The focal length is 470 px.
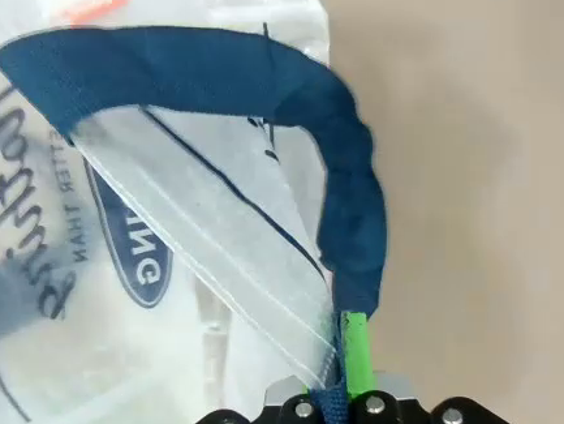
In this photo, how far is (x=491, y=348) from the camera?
0.33 meters

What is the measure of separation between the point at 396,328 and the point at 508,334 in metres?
0.09

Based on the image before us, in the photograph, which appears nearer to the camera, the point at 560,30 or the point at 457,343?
the point at 560,30

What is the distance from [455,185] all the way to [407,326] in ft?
0.37

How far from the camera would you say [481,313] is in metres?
0.33

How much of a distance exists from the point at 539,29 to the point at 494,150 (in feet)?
0.31

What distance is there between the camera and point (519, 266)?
316mm

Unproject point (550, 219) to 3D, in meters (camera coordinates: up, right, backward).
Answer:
(-0.003, 0.194, -0.303)

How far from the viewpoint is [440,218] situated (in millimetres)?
323

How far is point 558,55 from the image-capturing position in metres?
0.28

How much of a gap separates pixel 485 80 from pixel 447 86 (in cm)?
2.7

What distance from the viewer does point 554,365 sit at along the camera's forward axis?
0.33m

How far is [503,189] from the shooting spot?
307 millimetres

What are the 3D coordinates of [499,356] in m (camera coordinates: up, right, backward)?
(-0.112, 0.173, -0.334)

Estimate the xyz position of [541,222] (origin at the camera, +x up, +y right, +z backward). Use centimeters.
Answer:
(-0.5, 18.7, -30.6)

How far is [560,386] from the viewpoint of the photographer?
1.072ft

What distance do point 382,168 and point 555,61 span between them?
149 mm

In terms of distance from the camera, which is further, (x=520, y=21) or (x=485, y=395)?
(x=485, y=395)

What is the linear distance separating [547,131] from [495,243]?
0.09m

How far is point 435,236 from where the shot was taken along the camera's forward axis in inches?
12.85
